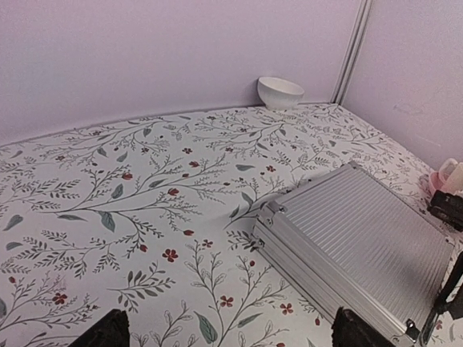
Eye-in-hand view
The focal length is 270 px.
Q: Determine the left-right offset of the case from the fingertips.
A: Right by 11.7 centimetres
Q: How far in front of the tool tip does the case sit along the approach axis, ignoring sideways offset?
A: 14.4 centimetres
